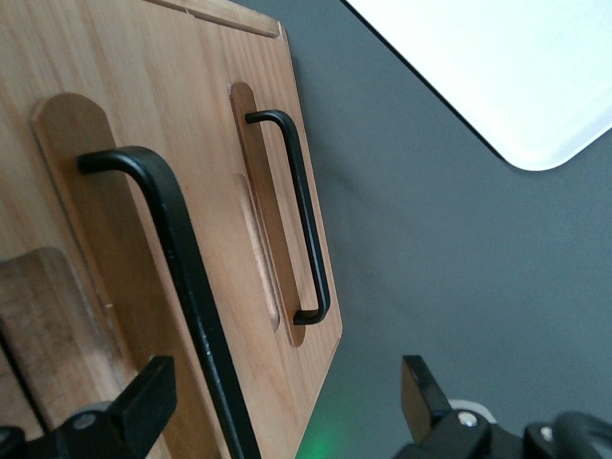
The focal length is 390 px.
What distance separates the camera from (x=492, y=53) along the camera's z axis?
31.7 centimetres

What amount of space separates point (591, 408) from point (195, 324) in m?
0.451

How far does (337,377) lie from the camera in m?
0.494

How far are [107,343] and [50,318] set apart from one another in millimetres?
23

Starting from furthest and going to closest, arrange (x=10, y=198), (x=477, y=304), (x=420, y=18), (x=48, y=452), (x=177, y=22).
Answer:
(x=477, y=304)
(x=420, y=18)
(x=177, y=22)
(x=10, y=198)
(x=48, y=452)

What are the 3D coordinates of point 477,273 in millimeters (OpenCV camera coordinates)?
(174, 45, 388)

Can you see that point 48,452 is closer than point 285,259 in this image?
Yes

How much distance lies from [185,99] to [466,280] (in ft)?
1.055

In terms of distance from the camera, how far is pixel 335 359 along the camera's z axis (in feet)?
1.593

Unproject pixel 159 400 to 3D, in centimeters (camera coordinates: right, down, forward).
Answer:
(-4.9, 5.7, 12.7)

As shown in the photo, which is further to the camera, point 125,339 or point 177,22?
point 177,22

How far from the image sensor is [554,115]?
1.042 feet

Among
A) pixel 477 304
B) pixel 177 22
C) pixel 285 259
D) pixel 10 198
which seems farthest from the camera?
pixel 477 304

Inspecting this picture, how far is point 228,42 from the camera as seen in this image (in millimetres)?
256

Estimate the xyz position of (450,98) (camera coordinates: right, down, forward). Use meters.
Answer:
(0.128, -0.116, 0.338)

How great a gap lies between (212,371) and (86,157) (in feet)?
0.301

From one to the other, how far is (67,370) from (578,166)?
1.267ft

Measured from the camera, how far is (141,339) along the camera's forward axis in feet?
0.514

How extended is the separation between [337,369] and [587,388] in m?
0.269

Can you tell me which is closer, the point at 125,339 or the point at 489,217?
the point at 125,339

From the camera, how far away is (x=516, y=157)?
33.7cm

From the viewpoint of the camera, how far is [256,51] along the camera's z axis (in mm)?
297

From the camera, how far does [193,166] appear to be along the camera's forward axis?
0.206 metres
